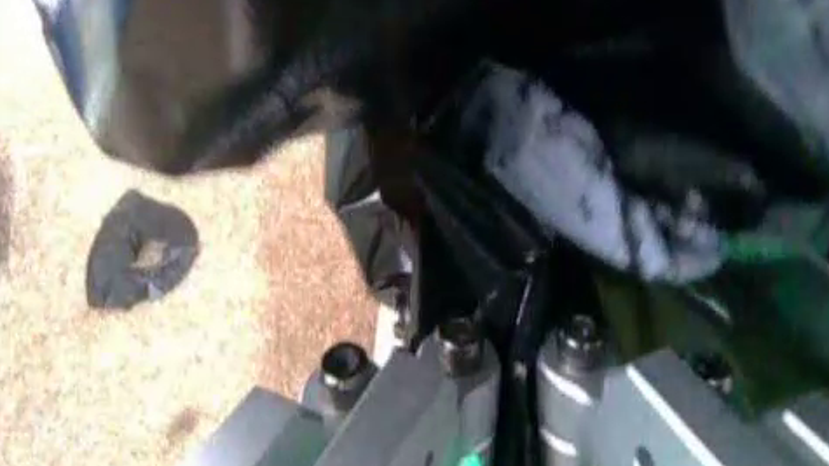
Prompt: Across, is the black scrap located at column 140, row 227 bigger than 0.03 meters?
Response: yep

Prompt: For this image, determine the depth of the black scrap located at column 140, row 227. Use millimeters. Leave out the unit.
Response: 354

